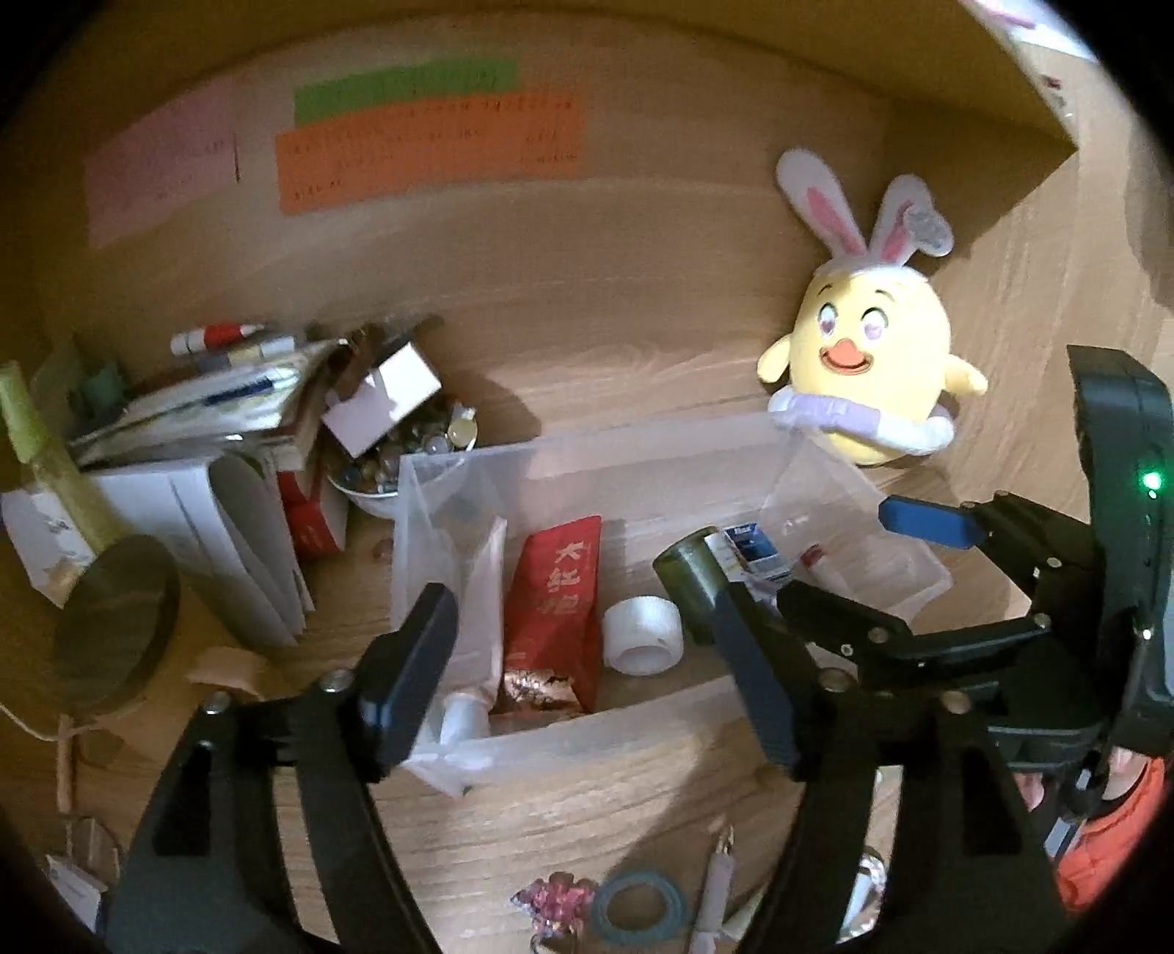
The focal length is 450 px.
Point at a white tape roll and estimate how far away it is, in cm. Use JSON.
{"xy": [642, 635], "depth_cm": 19.9}
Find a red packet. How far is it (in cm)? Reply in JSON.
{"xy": [555, 588], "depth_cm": 23.7}
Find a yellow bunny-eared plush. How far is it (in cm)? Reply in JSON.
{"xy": [872, 382], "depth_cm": 29.2}
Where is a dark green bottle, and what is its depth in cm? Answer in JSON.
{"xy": [685, 572], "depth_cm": 21.3}
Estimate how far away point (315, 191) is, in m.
0.21
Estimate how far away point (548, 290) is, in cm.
31.5
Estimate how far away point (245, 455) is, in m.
0.18
